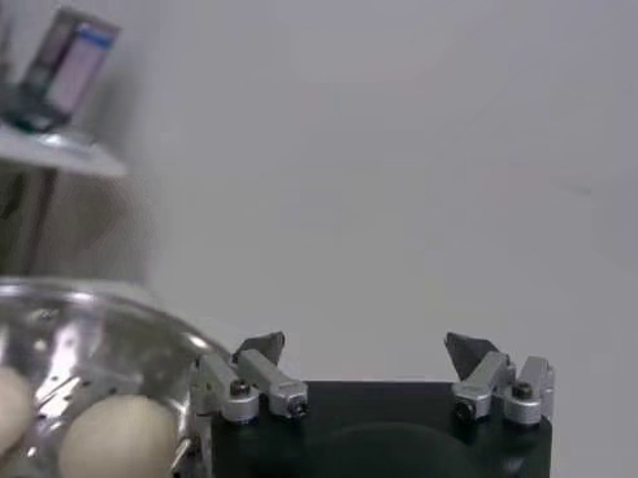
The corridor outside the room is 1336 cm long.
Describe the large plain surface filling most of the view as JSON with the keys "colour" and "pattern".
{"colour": "light grey", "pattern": "plain"}
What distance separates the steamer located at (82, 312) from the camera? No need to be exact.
39cm.
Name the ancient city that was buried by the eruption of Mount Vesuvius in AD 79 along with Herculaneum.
Pompeii
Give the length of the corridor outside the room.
The corridor is 1336 cm long.
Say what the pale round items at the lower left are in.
They are in a shiny metal container with small holes.
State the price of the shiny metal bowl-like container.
Can't tell from the photo.
